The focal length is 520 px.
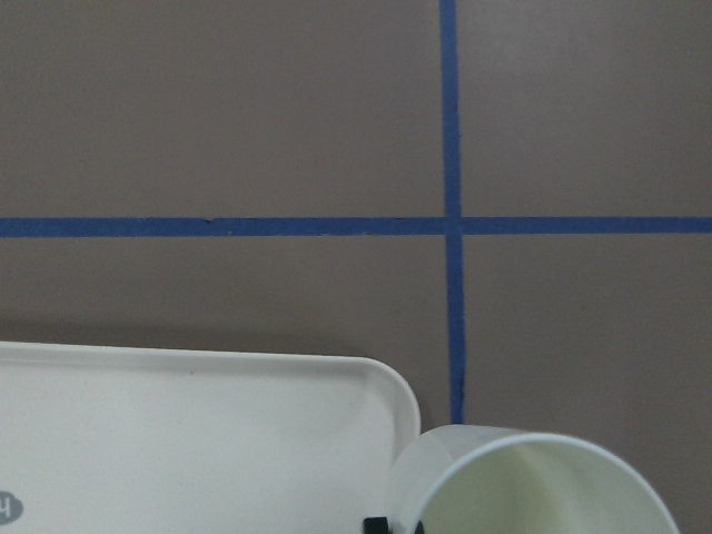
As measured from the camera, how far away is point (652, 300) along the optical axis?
30.6 centimetres

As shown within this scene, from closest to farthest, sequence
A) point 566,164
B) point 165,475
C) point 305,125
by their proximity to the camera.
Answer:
1. point 165,475
2. point 305,125
3. point 566,164

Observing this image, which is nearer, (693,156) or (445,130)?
(445,130)

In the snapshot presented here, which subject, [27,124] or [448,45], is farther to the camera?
[448,45]

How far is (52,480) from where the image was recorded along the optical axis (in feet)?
0.80

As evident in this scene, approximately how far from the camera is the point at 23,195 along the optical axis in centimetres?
25.6

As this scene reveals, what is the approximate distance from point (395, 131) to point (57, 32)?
183 millimetres

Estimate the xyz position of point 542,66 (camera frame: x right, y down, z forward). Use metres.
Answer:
(0.110, -0.121, 0.307)

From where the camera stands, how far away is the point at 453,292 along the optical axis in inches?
11.31

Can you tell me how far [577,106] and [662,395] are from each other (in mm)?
178

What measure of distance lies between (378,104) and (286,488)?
0.690 feet

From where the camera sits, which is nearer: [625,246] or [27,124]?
[27,124]

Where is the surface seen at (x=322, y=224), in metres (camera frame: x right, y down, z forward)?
(-0.019, -0.025, 0.279)

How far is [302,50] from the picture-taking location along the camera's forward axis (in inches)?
11.22

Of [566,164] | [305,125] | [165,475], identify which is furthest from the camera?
[566,164]

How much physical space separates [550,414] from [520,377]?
2.7cm

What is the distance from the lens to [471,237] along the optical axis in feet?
0.96

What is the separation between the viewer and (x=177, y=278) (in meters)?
0.27

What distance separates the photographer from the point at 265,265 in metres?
0.27

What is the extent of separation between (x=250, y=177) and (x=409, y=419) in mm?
153

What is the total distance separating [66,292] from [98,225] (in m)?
0.04

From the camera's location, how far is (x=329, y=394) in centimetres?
26.6

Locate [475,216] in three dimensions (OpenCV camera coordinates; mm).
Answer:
(67, -30, 293)
